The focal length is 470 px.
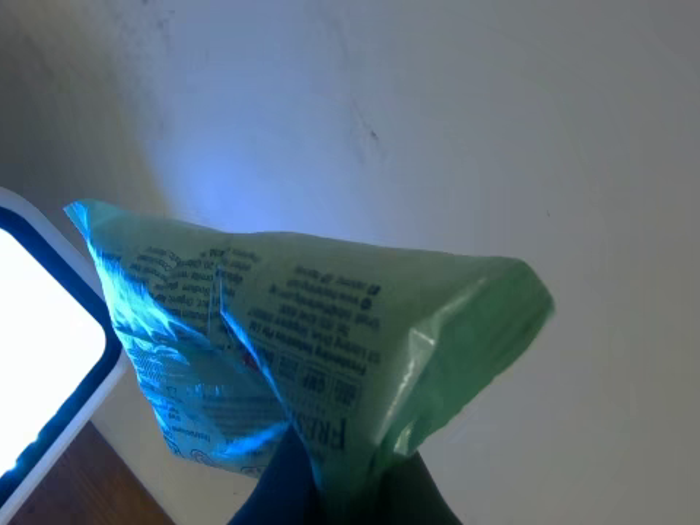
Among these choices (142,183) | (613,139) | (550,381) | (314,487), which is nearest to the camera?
(314,487)

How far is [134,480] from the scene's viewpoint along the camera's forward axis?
0.289 meters

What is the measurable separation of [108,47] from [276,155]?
0.074 m

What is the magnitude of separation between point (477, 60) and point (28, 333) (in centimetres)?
18.2

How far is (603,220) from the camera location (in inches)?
7.10

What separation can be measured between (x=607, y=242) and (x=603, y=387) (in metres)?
0.075

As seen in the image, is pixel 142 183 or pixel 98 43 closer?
pixel 98 43

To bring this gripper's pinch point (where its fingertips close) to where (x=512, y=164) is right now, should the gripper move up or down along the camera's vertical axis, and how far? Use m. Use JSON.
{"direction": "up", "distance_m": 0.071}

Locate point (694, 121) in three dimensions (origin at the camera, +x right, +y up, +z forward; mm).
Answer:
(116, 47, 158)

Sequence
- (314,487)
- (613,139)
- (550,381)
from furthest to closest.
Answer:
(550,381), (613,139), (314,487)

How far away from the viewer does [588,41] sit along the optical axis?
15.2cm

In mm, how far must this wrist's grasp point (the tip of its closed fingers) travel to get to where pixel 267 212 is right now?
122

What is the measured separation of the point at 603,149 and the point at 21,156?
0.233m

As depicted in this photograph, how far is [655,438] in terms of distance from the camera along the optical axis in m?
0.224

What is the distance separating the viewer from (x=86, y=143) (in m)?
0.194

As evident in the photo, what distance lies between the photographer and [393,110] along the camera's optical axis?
17.5cm

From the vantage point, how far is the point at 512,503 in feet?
0.868

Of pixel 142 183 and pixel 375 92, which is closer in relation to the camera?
pixel 375 92

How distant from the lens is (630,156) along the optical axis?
168 millimetres

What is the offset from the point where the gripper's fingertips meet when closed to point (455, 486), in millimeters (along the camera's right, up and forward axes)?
(59, -89, 167)

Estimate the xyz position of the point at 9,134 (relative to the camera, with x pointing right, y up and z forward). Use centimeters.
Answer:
(-14.3, 5.4, 19.5)

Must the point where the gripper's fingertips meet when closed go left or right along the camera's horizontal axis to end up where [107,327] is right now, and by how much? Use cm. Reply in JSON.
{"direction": "left", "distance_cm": 9.5}

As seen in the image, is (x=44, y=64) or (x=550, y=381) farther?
(x=550, y=381)

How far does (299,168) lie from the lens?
0.189 meters

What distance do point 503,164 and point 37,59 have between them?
0.604 feet

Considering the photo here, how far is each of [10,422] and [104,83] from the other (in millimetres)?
127

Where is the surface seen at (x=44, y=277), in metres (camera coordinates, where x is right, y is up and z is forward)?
(-0.110, -0.005, 0.168)
